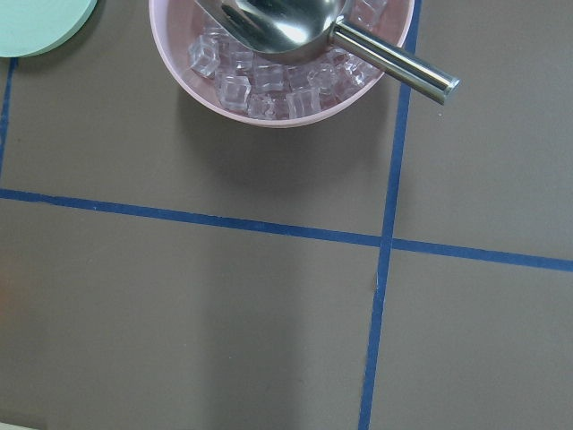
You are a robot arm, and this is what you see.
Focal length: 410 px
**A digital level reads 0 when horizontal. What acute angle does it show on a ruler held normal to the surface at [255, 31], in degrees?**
48

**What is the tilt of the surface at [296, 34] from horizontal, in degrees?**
16

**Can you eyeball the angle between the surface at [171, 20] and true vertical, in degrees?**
13

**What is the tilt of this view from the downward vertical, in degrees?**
6

